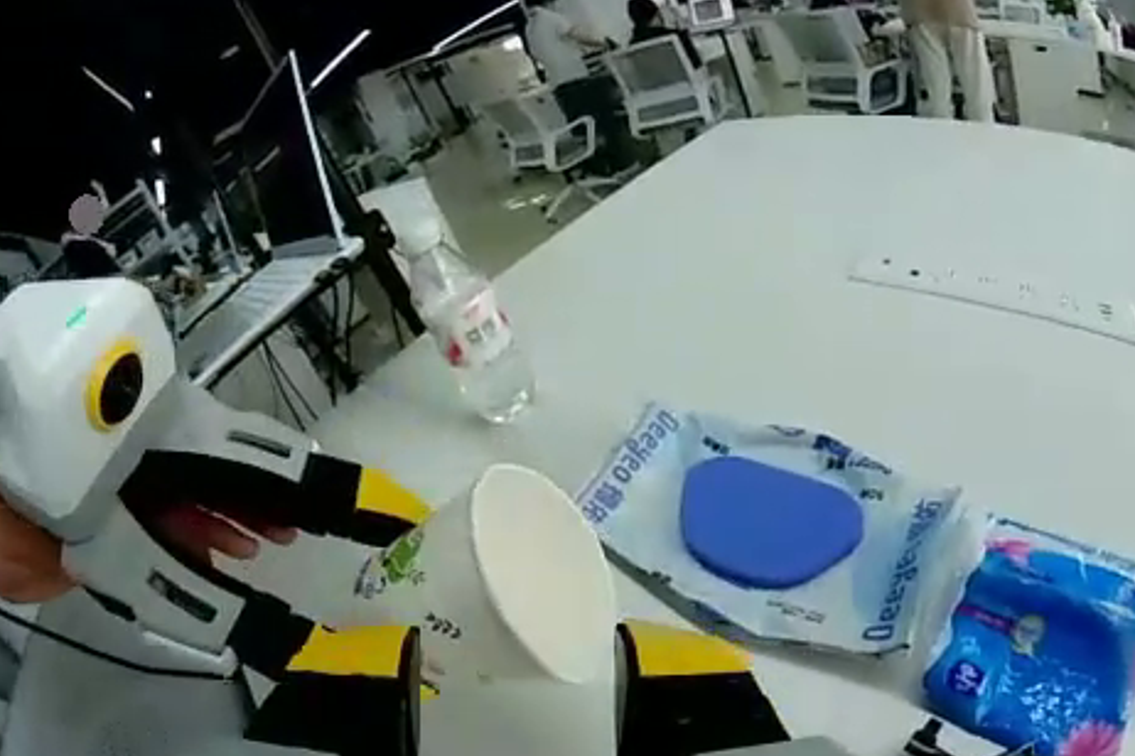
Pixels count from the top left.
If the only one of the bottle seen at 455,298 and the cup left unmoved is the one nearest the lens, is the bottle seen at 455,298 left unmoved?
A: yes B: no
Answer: B
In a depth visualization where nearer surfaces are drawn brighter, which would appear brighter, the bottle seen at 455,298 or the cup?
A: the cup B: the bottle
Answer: A
